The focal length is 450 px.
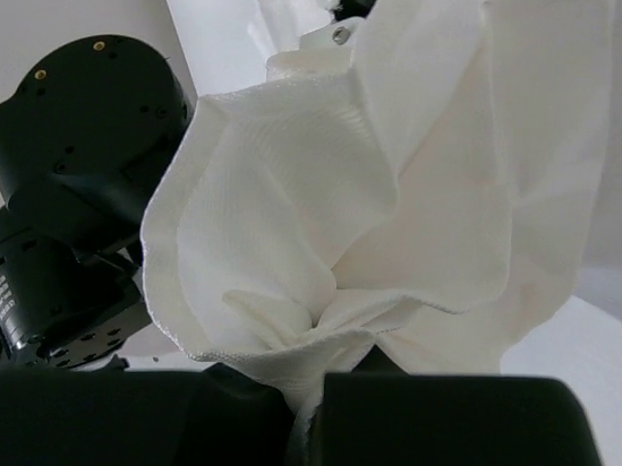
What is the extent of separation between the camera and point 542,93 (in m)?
0.200

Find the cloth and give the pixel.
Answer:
(420, 169)

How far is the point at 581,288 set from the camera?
0.233 metres

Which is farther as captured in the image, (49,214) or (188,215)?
(49,214)

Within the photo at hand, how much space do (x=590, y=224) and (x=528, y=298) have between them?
0.049m

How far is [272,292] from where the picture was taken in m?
0.105

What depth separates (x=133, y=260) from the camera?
21.1 cm

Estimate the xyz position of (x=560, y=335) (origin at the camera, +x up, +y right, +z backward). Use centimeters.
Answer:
(-6.3, 15.3, -26.3)

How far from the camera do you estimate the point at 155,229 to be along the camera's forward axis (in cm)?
10.4

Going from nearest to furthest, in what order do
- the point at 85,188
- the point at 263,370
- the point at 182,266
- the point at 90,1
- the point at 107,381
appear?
the point at 107,381
the point at 263,370
the point at 182,266
the point at 85,188
the point at 90,1

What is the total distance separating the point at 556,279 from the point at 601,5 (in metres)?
0.132

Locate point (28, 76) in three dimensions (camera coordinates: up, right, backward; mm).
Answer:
(56, -100, -164)

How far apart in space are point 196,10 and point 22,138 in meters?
0.475

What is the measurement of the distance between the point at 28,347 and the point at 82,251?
1.97 inches

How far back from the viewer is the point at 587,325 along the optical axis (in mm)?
241

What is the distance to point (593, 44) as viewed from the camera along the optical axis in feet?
0.573

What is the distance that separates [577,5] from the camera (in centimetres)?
17.3

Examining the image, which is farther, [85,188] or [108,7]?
[108,7]
